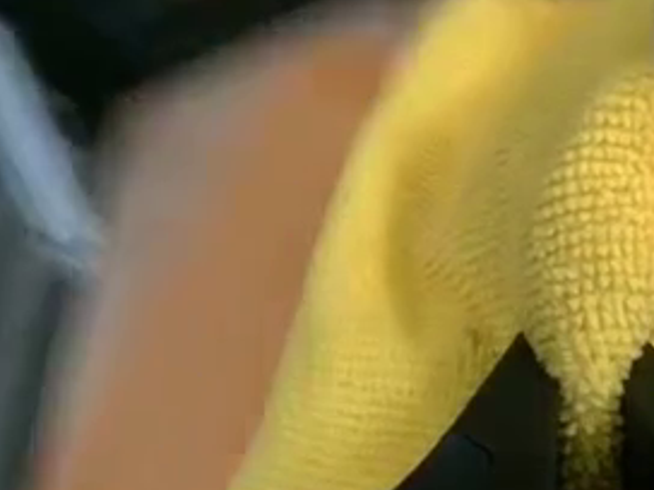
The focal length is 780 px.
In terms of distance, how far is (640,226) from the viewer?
8.7 cm

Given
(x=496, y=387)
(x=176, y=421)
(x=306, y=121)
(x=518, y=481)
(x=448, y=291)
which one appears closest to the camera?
(x=518, y=481)

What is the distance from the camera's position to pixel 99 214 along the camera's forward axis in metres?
0.464

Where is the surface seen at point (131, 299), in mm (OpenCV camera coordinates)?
(-91, 26, 408)

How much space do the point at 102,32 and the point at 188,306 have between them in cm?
20.1

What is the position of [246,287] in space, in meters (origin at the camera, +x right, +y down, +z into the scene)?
(-0.034, 0.019, 0.363)

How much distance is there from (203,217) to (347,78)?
99mm

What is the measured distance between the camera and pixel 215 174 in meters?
0.421

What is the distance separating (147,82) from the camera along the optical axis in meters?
0.503

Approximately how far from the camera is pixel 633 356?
0.085 metres

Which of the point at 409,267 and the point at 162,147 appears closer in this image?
the point at 409,267

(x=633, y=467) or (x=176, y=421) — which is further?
(x=176, y=421)

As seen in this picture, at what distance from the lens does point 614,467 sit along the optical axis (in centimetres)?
7.8

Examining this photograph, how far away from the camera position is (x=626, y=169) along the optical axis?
89 mm

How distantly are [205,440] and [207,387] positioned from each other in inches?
0.93

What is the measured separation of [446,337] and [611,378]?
3.4cm

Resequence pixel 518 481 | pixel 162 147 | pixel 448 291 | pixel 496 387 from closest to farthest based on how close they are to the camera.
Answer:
pixel 518 481 → pixel 496 387 → pixel 448 291 → pixel 162 147

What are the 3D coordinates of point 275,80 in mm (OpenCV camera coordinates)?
(-25, -88, 431)

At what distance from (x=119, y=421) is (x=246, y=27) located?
8.96 inches

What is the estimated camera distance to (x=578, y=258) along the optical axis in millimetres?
88

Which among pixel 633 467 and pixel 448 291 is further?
pixel 448 291

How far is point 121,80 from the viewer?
0.505 metres

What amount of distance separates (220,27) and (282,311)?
0.680 feet
